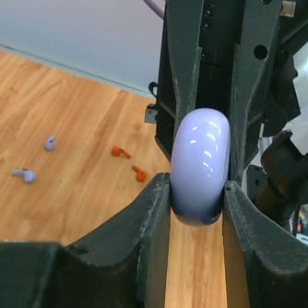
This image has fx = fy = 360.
Would a ruler show the case near (201, 158) as wider than 0.01 meters? Return a boolean.
=> True
What's the camera depth reading for the case near (201, 158)?
=> Maybe 0.130 meters.
Please tell me how long the case near (201, 158) is.
=> Best guess, 0.045 meters.
